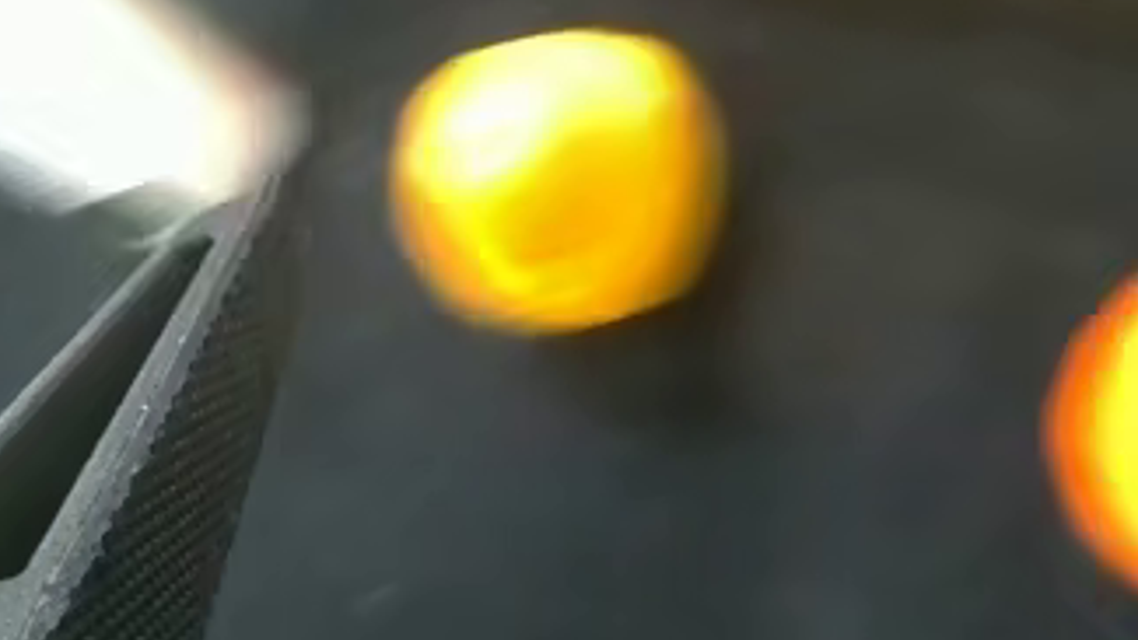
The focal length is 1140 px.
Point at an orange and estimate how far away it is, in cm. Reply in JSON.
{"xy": [558, 155], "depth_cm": 23.9}
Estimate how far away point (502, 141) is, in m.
0.23
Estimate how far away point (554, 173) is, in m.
0.24
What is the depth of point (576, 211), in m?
0.25
